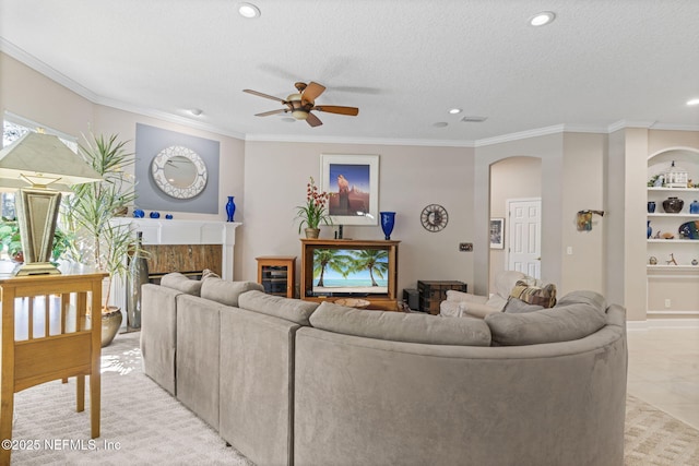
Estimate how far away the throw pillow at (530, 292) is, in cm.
272.1
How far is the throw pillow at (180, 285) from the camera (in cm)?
261.3
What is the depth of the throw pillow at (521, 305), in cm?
233.8
